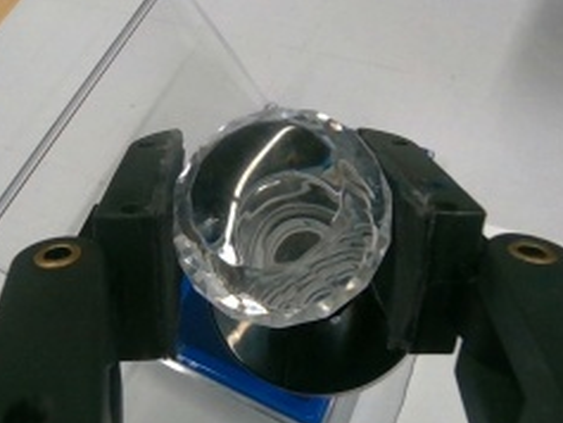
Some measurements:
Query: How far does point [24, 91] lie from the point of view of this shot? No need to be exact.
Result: Around 320 mm
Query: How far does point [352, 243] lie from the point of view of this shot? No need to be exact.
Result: Around 96 mm
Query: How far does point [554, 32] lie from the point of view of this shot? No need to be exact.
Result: Around 284 mm
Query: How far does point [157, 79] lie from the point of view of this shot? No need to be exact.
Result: Around 216 mm
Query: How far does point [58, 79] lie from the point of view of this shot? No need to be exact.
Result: Around 321 mm
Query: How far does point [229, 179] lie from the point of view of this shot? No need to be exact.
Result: Around 100 mm
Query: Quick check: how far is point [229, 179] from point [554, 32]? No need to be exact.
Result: Around 257 mm
